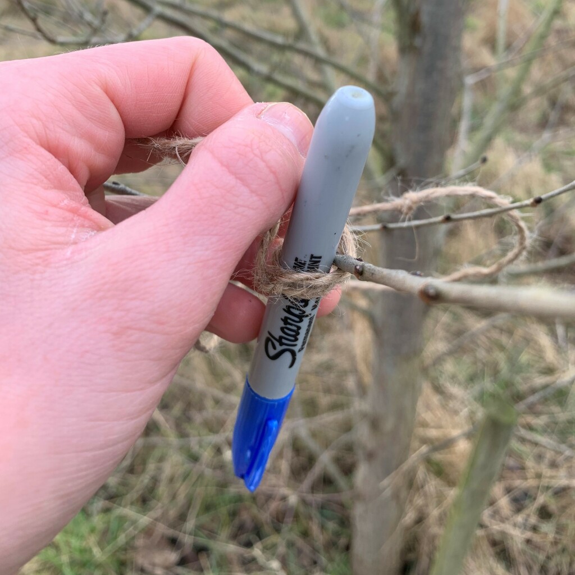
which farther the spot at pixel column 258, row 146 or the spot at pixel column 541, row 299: The spot at pixel column 258, row 146.
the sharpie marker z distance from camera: 7.5 in.
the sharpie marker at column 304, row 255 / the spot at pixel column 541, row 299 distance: 3.1 in.
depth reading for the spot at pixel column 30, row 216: 7.0 in.
